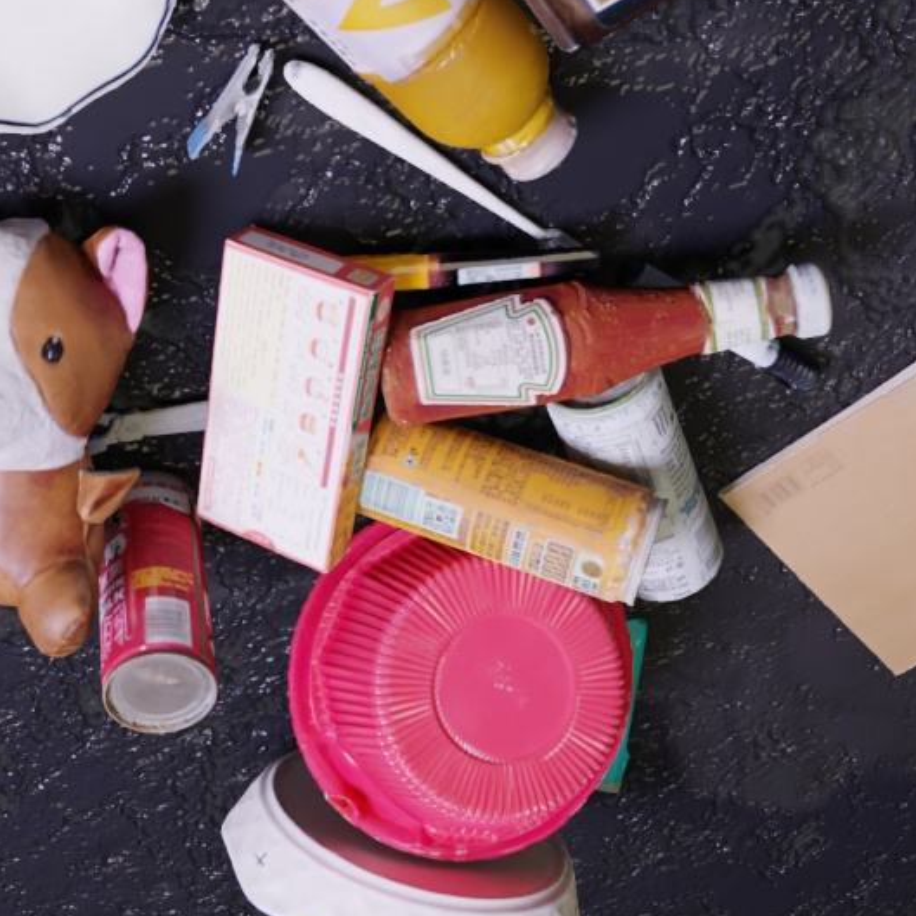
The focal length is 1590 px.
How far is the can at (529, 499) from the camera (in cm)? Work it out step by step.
Endpoints: (366, 460), (650, 554)
Real size: about 14.6 cm
Apparent size = sqrt((650 - 366)^2 + (554 - 460)^2) = 299 px
Depth = focal length * real size / apparent size = 1590 * 14.6 / 299 = 77.6 cm
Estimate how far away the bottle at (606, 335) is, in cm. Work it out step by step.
Endpoints: (381, 369), (833, 304)
Real size: about 21.3 cm
Apparent size = sqrt((833 - 381)^2 + (369 - 304)^2) = 457 px
Depth = focal length * real size / apparent size = 1590 * 21.3 / 457 = 74.1 cm
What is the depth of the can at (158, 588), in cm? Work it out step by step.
Endpoints: (141, 472), (163, 733)
Real size: about 12.8 cm
Apparent size = sqrt((163 - 141)^2 + (733 - 472)^2) = 262 px
Depth = focal length * real size / apparent size = 1590 * 12.8 / 262 = 77.7 cm
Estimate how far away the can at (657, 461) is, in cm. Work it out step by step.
Endpoints: (604, 393), (681, 600)
Real size: about 11.3 cm
Apparent size = sqrt((681 - 604)^2 + (600 - 393)^2) = 221 px
Depth = focal length * real size / apparent size = 1590 * 11.3 / 221 = 81.3 cm
